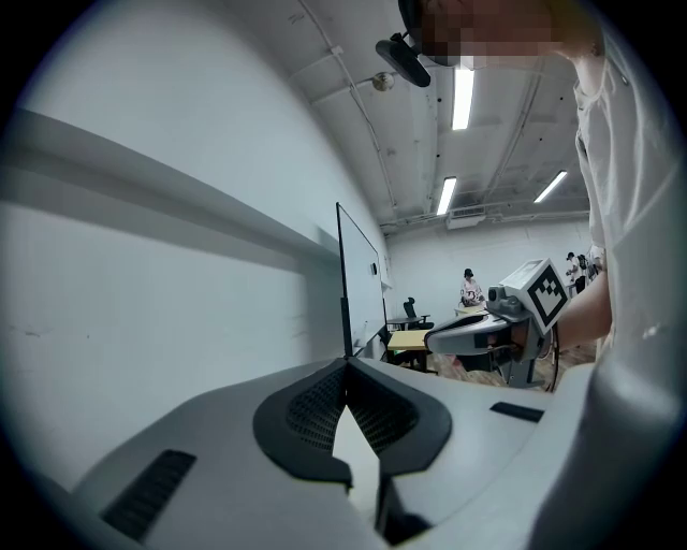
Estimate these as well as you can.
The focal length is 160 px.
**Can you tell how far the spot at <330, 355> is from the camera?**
about 117.2 cm

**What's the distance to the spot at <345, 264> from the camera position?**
about 88.1 cm

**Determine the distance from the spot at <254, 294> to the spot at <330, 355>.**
about 78.3 cm

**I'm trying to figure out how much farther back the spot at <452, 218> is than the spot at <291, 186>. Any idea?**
about 258.3 cm

